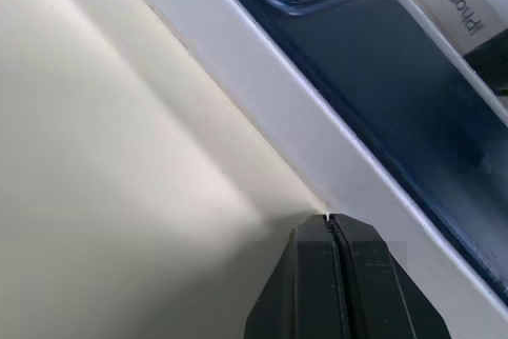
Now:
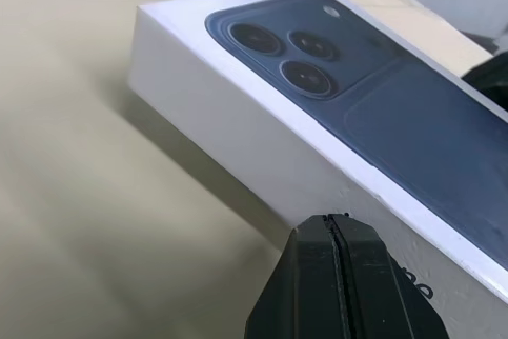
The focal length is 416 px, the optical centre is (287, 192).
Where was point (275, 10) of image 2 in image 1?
out of view
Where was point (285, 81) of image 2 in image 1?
moved
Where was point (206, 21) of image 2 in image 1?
out of view
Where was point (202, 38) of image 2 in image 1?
out of view
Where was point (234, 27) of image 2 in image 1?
out of view
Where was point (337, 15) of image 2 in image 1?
out of view
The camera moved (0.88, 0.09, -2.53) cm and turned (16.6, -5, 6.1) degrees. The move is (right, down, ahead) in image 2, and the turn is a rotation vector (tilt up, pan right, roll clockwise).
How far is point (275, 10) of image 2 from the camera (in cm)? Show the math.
In image 1: out of view, so can't triangulate
Estimated depth ≈ 14.3 cm
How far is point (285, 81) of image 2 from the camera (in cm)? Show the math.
In image 1: it moved, so can't triangulate
Estimated depth ≈ 11.3 cm
